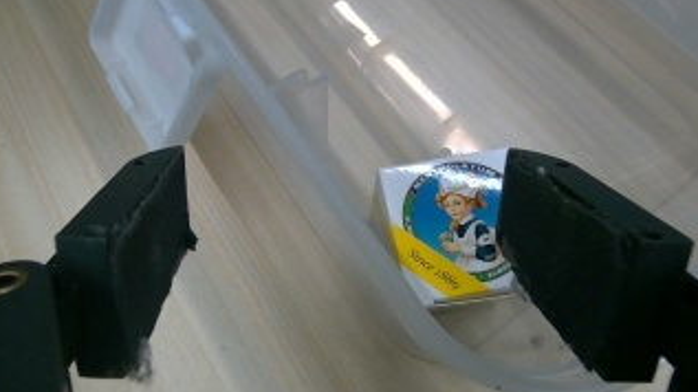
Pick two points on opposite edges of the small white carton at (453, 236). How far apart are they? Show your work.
Physical size ≈ 4.3 cm
Edge pixels: (440, 160), (464, 301)
Size in the image = sqrt((464 - 440)^2 + (301 - 160)^2) = 143 px
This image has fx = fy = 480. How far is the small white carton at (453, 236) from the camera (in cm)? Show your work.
Depth = focal length * physical size / size in the image = 480 * 4.3 / 143 = 14.4 cm
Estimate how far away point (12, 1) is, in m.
0.280
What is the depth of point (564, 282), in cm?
8.0
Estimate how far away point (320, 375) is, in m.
0.191
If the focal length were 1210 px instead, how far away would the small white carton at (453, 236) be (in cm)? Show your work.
Depth = focal length * physical size / size in the image = 1210 * 4.3 / 143 = 36.4 cm
